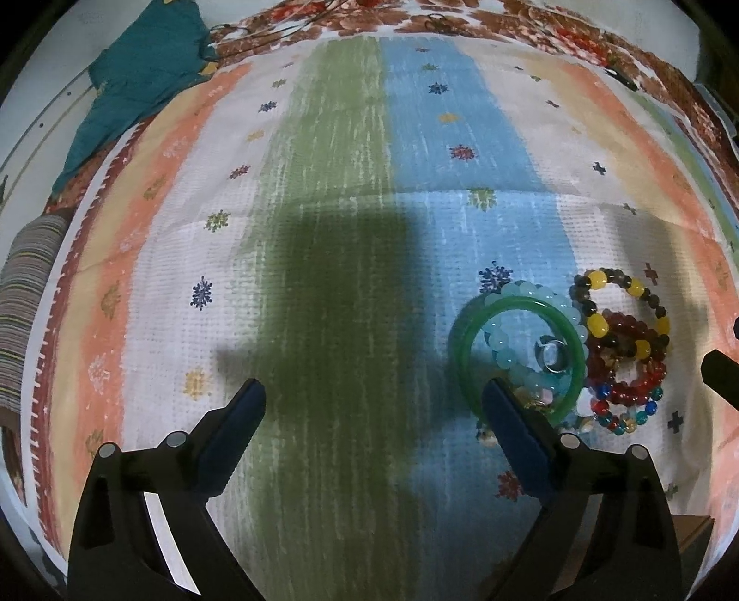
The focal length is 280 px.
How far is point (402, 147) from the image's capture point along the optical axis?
0.200m

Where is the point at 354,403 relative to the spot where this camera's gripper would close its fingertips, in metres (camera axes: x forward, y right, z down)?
(0.005, -0.010, 0.014)

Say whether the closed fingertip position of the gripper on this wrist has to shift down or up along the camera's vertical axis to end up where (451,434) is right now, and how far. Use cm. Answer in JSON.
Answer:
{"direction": "down", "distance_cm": 2.9}

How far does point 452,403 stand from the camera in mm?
133

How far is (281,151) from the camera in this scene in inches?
8.26

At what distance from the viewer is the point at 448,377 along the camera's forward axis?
5.42 inches

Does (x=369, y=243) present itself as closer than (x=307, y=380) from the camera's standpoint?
No

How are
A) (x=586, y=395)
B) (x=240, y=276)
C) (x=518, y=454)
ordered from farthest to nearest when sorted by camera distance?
(x=240, y=276) → (x=586, y=395) → (x=518, y=454)

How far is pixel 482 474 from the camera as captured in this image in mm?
118

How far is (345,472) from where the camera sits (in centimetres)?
12.2

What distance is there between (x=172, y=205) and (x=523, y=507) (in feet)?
1.139

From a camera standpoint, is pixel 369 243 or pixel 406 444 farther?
pixel 369 243

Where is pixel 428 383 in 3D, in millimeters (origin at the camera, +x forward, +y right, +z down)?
(137, 27, 39)

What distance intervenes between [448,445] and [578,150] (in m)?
0.277

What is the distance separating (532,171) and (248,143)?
25.3 cm

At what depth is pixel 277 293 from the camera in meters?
0.160

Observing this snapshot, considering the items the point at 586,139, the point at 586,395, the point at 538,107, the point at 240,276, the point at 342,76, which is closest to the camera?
the point at 586,395

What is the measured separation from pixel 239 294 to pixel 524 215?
0.192 m

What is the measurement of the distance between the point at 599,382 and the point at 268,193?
0.256 meters

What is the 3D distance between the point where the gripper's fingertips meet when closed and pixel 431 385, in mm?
30

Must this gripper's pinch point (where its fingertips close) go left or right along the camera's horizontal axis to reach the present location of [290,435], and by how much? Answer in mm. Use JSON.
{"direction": "left", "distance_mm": 43}

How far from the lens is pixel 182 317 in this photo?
0.524 feet

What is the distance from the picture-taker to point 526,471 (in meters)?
0.066

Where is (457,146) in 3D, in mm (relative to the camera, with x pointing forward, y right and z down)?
(196, 67, -128)

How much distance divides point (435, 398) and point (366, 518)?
0.072 metres

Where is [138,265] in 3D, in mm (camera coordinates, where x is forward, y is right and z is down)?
(183, -206, -35)

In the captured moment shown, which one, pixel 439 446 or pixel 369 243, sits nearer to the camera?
pixel 439 446
